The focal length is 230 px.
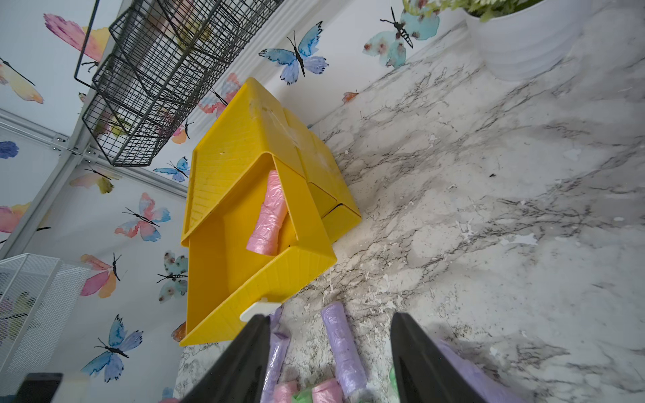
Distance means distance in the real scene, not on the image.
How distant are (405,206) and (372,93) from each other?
28.4 centimetres

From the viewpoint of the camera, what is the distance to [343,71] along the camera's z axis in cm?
51.0

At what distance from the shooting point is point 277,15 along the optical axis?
421 millimetres

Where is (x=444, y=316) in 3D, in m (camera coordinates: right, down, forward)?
(0.152, 0.137, 0.285)

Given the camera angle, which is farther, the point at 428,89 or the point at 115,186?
the point at 115,186

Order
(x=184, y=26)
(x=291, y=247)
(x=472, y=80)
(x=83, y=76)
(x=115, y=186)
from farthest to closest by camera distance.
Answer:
(x=115, y=186)
(x=83, y=76)
(x=184, y=26)
(x=472, y=80)
(x=291, y=247)

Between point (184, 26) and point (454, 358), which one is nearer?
point (454, 358)

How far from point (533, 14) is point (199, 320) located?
494mm

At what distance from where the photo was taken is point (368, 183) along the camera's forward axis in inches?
17.10

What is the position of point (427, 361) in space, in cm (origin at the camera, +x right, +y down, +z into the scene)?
(2.8, 4.1, 6.2)

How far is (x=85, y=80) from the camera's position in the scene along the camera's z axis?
47.3 centimetres

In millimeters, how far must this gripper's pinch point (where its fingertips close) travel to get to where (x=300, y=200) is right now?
163

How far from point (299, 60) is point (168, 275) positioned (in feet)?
2.36

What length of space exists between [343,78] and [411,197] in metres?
0.31

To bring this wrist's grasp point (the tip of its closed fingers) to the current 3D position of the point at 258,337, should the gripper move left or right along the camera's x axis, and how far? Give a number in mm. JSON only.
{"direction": "left", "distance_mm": 25}

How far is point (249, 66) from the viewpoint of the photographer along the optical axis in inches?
19.45

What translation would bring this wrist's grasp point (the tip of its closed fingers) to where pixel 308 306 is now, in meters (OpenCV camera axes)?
(-0.029, 0.134, 0.326)

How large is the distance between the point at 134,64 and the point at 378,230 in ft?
1.83

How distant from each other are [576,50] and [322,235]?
406mm

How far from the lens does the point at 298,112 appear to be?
1.948 ft

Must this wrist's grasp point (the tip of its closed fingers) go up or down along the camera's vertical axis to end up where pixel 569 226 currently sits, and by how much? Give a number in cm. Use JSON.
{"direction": "up", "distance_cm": 2.4}

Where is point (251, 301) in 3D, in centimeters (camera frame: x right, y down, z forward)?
(-7.6, 9.9, 23.7)

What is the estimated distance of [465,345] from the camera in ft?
0.86

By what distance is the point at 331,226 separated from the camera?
15.42 inches

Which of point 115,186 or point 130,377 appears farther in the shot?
point 115,186

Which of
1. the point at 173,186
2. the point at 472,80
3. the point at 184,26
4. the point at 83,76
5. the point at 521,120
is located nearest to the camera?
the point at 521,120

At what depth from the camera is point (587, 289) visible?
0.724ft
